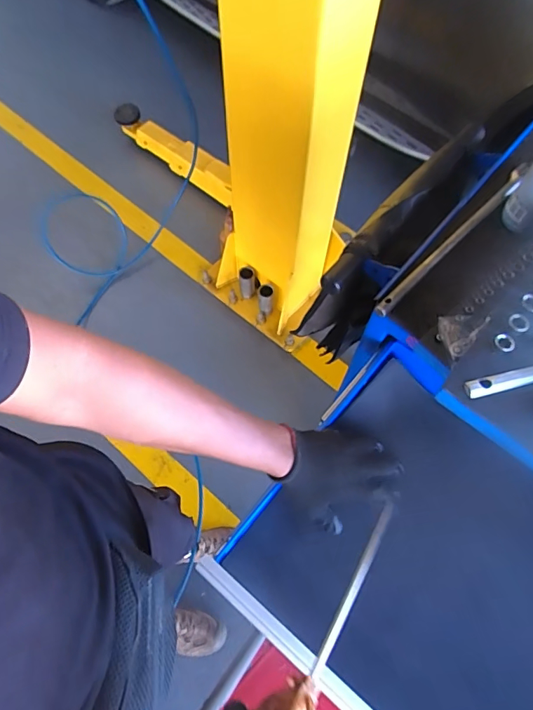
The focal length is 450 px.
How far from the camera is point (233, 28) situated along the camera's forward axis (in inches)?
66.15

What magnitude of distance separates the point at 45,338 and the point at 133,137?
2058 mm

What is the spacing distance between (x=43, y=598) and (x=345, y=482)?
348mm

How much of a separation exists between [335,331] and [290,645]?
2.070 ft

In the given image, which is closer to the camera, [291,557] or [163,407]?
[163,407]

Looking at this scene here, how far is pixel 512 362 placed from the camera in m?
0.471

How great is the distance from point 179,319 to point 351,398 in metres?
1.307

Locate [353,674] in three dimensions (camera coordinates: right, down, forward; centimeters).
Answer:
(10.0, 36.8, 49.7)

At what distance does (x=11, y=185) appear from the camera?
2005 mm

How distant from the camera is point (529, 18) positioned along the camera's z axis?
1630 millimetres

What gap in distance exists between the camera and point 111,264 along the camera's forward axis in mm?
1767

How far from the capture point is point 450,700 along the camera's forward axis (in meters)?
0.471

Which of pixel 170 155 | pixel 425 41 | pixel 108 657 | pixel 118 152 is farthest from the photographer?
pixel 118 152

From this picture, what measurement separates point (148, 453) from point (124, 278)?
2.606 ft

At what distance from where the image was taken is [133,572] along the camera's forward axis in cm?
41.1

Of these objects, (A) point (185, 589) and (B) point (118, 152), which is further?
(B) point (118, 152)

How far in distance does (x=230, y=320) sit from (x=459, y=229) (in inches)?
46.73

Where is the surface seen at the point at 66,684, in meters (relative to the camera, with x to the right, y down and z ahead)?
(-0.145, 0.240, 0.310)

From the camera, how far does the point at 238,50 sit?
173.4 centimetres

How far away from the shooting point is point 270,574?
1.902 ft

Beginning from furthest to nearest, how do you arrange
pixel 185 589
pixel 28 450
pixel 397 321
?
pixel 185 589 > pixel 397 321 > pixel 28 450

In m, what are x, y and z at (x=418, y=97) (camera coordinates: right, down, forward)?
(0.523, -0.884, 1.602)

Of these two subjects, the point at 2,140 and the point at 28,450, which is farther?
the point at 2,140
